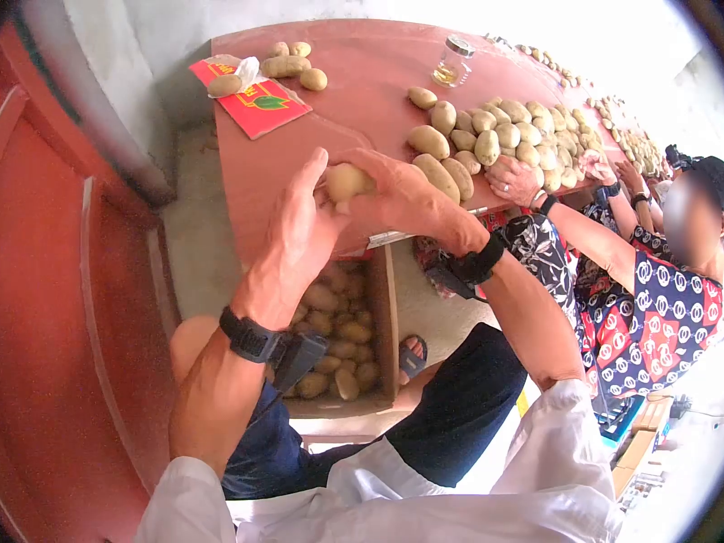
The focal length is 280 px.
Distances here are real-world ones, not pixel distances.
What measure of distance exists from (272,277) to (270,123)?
36.6cm

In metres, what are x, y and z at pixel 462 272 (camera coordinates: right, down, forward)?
(0.124, 0.000, 0.326)

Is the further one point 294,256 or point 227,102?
point 227,102

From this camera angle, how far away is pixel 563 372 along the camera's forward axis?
9.76 inches

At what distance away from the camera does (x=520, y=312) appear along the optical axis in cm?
26.7

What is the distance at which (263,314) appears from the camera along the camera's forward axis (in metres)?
0.238

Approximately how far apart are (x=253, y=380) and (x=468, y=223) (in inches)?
10.55

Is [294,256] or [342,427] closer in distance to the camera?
[294,256]

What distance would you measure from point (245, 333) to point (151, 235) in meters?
0.656

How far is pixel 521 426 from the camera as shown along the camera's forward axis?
0.866 feet

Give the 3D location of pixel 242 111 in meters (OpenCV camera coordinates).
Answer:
(-0.231, -0.319, 0.447)

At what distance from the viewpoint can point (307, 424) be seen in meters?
0.696

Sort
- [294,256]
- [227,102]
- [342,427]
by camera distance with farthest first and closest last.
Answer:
1. [342,427]
2. [227,102]
3. [294,256]

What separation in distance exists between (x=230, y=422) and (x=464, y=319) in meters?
0.816

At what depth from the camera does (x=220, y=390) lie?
0.222m

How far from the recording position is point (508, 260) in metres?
0.261

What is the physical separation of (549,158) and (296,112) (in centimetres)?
57.2

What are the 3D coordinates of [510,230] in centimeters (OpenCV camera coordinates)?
(30.6, -8.5, 50.8)

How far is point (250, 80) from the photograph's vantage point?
44.7cm

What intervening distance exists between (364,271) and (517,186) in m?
0.451

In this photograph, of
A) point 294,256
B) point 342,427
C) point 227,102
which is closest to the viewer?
point 294,256

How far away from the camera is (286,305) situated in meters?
0.250
